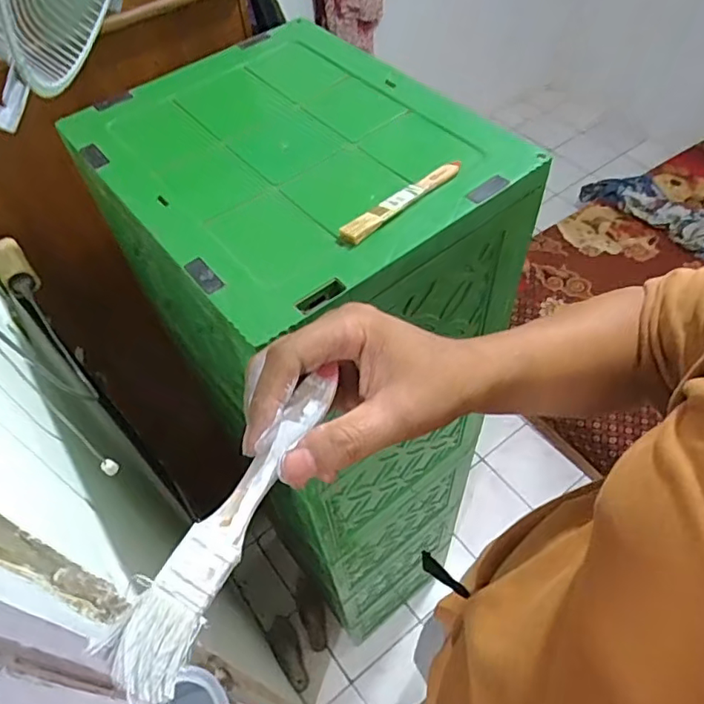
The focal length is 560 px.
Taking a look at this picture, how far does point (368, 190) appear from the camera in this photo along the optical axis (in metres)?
0.644

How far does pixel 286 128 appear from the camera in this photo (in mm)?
734

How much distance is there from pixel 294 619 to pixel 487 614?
5.792 feet

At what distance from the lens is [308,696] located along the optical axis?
1.880 m

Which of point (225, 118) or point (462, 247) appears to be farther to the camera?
point (225, 118)

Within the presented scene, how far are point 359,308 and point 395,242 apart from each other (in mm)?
306

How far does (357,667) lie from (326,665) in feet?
0.357

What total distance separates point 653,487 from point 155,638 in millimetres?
228

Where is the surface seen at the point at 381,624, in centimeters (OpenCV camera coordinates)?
(10.6, 96.9, 200.1)

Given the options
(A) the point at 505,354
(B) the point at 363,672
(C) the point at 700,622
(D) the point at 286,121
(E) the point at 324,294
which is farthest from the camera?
(B) the point at 363,672

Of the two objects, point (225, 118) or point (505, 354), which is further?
point (225, 118)

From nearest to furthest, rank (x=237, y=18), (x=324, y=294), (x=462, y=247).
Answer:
(x=324, y=294) < (x=462, y=247) < (x=237, y=18)

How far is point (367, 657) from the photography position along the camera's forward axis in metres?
1.956

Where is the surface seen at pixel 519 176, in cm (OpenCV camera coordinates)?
(18.6, -19.5, 62.2)

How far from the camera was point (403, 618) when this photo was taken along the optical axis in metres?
2.000

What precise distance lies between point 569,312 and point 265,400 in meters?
0.265

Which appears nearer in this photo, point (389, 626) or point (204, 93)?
point (204, 93)

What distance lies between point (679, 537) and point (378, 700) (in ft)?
6.569

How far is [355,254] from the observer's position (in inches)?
22.43

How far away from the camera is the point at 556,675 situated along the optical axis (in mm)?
288

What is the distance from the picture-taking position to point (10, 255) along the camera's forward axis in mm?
881

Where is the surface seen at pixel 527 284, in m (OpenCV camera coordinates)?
(0.836, -0.323, 2.678)

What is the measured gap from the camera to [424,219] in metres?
0.592
